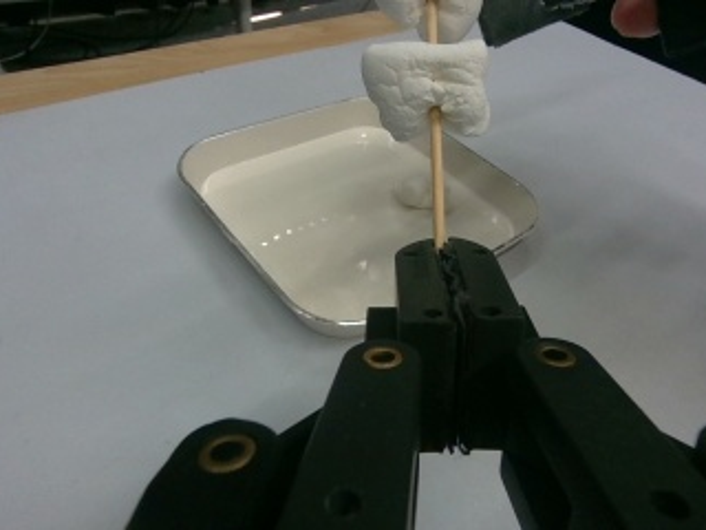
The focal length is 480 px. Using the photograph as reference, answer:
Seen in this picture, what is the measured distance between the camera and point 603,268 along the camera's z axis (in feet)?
0.814

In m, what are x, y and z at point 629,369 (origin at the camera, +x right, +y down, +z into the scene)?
(0.124, 0.047, 0.203)

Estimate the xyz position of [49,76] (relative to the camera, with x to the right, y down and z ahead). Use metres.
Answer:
(-0.230, -0.144, 0.384)

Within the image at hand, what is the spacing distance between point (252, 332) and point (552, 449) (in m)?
0.164

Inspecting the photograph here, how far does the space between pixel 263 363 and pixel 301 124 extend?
162mm

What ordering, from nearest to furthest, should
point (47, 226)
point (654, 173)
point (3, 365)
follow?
point (3, 365) → point (47, 226) → point (654, 173)

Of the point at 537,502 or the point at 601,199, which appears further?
the point at 601,199

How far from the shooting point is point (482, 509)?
0.528ft

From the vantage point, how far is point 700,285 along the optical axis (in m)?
0.243

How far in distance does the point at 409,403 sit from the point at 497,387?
2.2cm

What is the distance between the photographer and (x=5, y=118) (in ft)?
1.003

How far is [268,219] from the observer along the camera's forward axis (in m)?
0.255

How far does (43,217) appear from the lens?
0.814 ft

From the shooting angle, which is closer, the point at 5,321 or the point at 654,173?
the point at 5,321

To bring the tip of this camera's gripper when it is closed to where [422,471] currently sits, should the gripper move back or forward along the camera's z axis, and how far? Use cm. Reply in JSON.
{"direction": "forward", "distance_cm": 5.7}

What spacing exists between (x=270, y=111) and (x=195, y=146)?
88 mm

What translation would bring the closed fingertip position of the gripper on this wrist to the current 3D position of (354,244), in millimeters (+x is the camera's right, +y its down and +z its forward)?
(-19, -18, 134)

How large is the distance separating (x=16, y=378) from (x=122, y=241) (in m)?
0.076

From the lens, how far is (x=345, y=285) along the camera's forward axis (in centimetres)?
22.6

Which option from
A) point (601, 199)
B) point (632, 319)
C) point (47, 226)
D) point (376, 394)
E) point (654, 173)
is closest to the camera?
point (376, 394)

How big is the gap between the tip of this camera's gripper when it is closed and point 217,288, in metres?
0.137

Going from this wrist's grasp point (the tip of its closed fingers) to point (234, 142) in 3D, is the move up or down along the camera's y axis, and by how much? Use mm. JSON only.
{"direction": "up", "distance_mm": 77}

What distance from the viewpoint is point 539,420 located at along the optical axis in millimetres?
62

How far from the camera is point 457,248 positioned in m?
0.106

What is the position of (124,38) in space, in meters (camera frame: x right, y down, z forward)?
(-0.852, -0.850, 1.869)

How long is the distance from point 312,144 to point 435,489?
0.705 ft

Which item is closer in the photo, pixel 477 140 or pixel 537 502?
pixel 537 502
